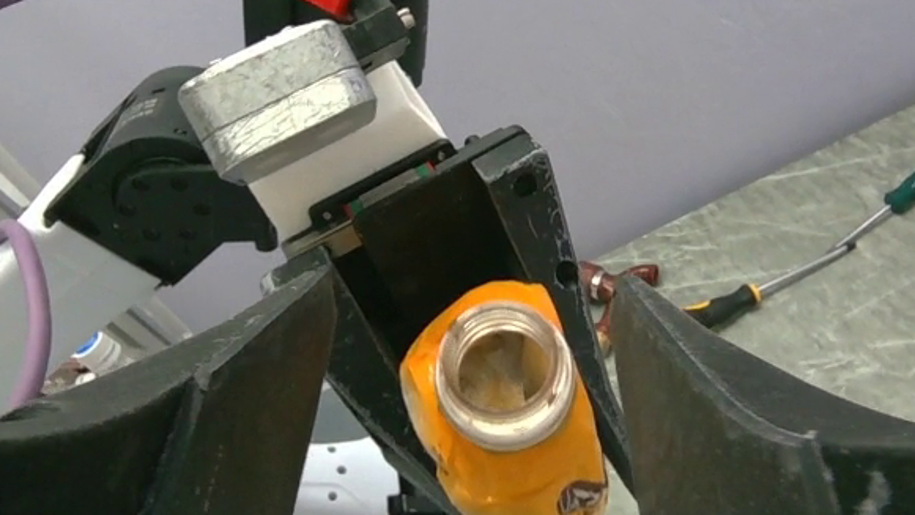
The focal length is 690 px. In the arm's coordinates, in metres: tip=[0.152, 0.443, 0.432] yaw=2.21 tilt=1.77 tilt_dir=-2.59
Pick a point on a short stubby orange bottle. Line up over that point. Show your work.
Short stubby orange bottle: pixel (490, 378)
Spot straight below the gripper: (498, 332)
Gap right in the picture ≈ -0.006 m
Gap up in the picture ≈ -0.004 m
Picture right, in the arm's axes = (cos(yaw), sin(yaw)) = (cos(2.21), sin(2.21)) = (-0.597, 0.803)
Picture up, in the arm's axes = (-sin(yaw), cos(yaw)) = (-0.803, -0.597)
Move = gap right × picture right + gap up × picture up = -0.006 × (-0.597, 0.803) + (-0.004) × (-0.803, -0.597) = (0.007, -0.002) m
New position = tip + move = (0.152, 0.443) + (0.007, -0.002) = (0.159, 0.441) m
Distance to move = √(0.007² + (-0.002)²) = 0.007 m
Lined up before moving (within 0.02 m)? 0.007 < 0.02, so yes
